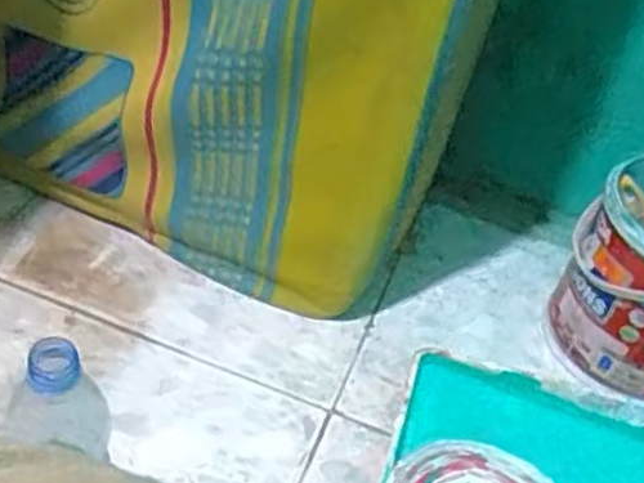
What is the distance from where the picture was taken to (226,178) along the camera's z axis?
0.82 m

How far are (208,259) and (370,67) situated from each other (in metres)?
0.28

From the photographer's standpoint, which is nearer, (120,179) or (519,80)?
(120,179)

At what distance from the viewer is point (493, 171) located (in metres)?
1.03

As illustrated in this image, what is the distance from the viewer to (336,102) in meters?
0.76

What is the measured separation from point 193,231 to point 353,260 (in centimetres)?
17.6

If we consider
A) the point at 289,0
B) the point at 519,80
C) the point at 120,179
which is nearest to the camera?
the point at 289,0

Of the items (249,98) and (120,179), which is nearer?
(249,98)

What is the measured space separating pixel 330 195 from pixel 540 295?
0.962ft

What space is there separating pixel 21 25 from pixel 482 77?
49.3 centimetres

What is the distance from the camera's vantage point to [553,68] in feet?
3.13

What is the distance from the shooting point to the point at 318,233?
2.710ft

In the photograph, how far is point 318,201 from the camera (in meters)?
0.82

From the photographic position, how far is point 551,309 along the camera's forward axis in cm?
91.3

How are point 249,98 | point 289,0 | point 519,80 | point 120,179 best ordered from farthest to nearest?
point 519,80
point 120,179
point 249,98
point 289,0

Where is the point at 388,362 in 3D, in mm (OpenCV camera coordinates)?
(64, 120, 850)

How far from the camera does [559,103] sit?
3.215 ft

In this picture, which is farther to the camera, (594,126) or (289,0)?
(594,126)

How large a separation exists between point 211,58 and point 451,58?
20.1 centimetres

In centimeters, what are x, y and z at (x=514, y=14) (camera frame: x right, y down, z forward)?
(19.4, -23.0, 91.0)

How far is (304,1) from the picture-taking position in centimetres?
69.4

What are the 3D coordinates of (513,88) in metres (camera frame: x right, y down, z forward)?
(0.207, -0.167, 0.973)

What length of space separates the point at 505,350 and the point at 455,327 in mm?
56
